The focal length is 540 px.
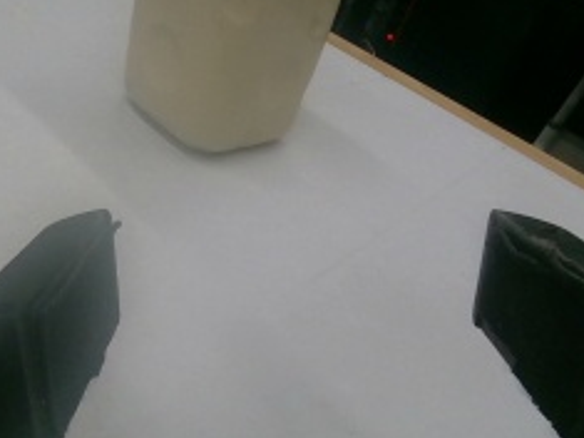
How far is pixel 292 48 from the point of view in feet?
0.873

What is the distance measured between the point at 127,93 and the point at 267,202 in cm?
10.6

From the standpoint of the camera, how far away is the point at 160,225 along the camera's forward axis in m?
0.229

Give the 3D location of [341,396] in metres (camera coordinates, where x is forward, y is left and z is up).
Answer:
(0.189, -0.017, -0.062)

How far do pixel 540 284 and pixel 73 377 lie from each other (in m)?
0.071

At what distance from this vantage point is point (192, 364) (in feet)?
0.586

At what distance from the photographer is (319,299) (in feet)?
0.740

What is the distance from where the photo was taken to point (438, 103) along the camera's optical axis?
539mm

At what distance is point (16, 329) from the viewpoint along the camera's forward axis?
0.061 meters

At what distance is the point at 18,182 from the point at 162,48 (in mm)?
95

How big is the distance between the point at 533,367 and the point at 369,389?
11.5cm

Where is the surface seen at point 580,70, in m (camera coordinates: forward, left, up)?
(1.507, -0.771, 0.397)

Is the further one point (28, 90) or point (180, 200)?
point (28, 90)

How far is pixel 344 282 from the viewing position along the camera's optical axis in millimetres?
240

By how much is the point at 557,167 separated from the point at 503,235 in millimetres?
452

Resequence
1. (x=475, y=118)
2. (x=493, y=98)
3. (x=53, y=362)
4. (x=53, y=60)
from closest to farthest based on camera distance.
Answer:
(x=53, y=362) < (x=53, y=60) < (x=475, y=118) < (x=493, y=98)

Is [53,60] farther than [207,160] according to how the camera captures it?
Yes

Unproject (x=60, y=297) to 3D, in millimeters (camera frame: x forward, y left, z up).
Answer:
(70, 31, -11)

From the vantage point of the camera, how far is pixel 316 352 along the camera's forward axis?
0.202m

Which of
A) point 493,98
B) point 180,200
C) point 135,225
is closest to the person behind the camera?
point 135,225

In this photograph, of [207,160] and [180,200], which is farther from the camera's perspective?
[207,160]

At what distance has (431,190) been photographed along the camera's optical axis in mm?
340

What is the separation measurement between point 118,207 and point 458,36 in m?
1.760
